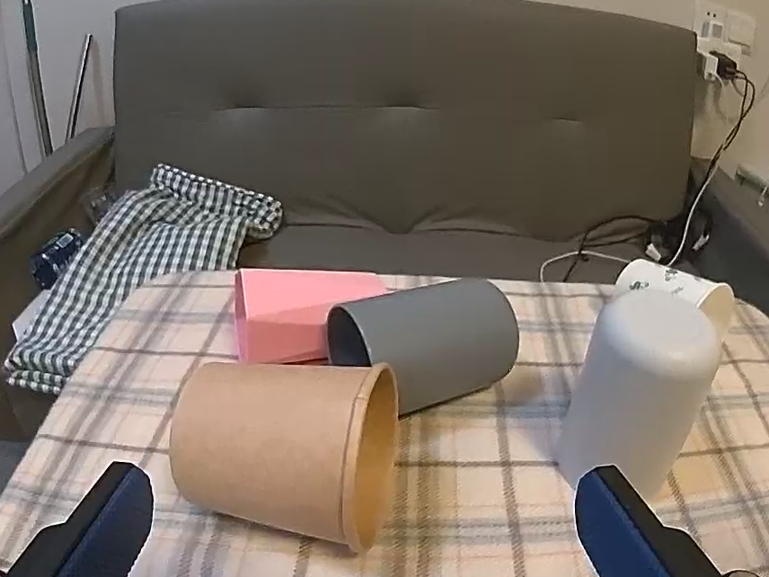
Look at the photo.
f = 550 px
What's the grasp width for the brown paper cup at [295, 448], in cm? Return JSON.
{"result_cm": 7.0}

The dark grey cup at [450, 339] is how far from the camera, in cm? Return JSON.
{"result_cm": 30.5}

Camera-wise, the pink box at [280, 306] or the brown paper cup at [295, 448], which is closer? Return JSON.
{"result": "brown paper cup"}

